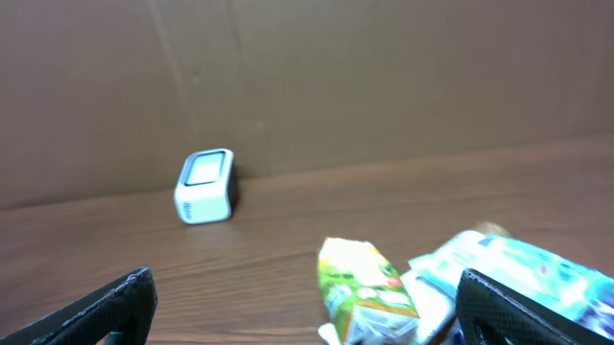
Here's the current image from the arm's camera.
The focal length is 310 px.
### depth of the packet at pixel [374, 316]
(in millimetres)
around 235 mm

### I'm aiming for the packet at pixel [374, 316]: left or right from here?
right

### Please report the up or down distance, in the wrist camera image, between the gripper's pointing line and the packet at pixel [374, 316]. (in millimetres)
down 127 mm

